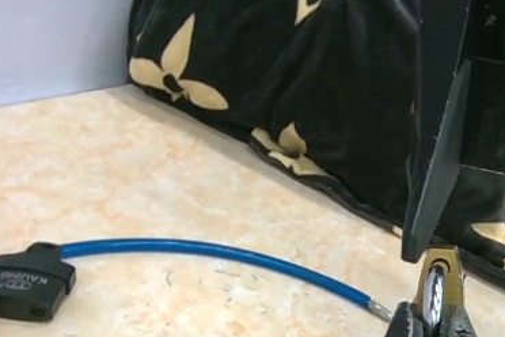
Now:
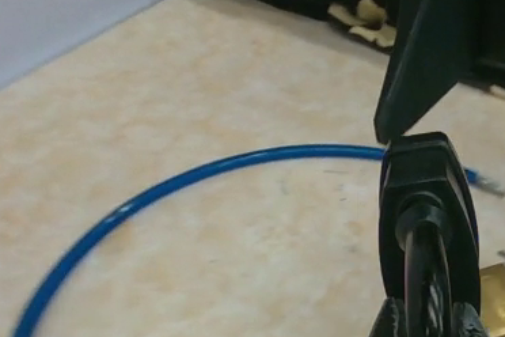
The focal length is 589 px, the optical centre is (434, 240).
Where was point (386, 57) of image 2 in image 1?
[297, 182]
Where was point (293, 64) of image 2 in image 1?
[206, 171]
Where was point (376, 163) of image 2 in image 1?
[271, 272]
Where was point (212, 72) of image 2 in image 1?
[120, 161]
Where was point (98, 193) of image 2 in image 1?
out of view
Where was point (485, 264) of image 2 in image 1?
out of view
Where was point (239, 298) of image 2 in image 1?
out of view
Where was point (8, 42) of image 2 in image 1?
out of view
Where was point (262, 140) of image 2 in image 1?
[156, 231]
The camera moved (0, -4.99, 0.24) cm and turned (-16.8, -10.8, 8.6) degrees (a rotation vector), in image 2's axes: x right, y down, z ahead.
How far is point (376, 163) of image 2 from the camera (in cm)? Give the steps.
Match in image 1: (271, 272)
Lens distortion: small
Corrected for the turn = (271, 272) rotated by (16.8, 10.8, -8.6) degrees = (377, 114)
Shift in y = 114 - 163 = -49 px
Pixels from centre = 114 - 240 = -126 px
Depth = (focal length * move down - pixels from centre * move ahead) / shift = (589 * (-4.99) - (-126) * 0.24) / (-49) = (-2939.11 - (-30.24)) / (-49) = -2908.87 / (-49) = 59.4 cm
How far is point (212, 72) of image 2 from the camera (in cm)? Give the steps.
Match in image 1: (120, 161)
Lens distortion: small
Corrected for the turn = (120, 161) rotated by (16.8, 10.8, -8.6) degrees = (214, 29)
Shift in y = 29 - 72 = -43 px
Pixels from centre = 29 - 240 = -211 px
Depth = (focal length * move down - pixels from centre * move ahead) / shift = (589 * (-4.99) - (-211) * 0.24) / (-43) = (-2939.11 - (-50.64)) / (-43) = -2888.47 / (-43) = 67.2 cm
